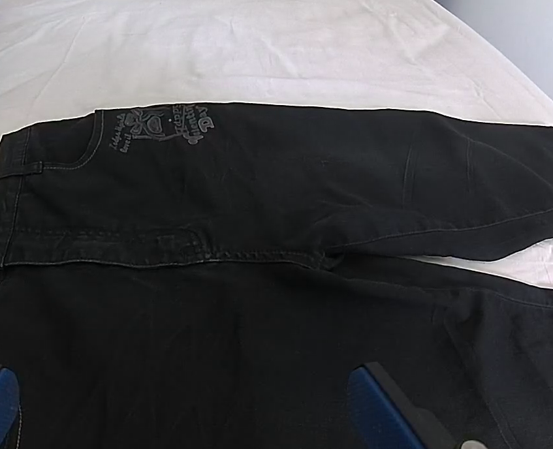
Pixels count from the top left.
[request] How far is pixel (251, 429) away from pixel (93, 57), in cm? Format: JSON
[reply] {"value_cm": 45.2}
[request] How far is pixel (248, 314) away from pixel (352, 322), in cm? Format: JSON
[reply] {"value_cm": 5.2}
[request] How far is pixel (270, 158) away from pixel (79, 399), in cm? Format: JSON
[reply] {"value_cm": 19.9}
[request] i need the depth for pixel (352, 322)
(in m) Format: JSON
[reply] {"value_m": 0.194}
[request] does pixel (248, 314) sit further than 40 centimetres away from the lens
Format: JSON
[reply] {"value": false}
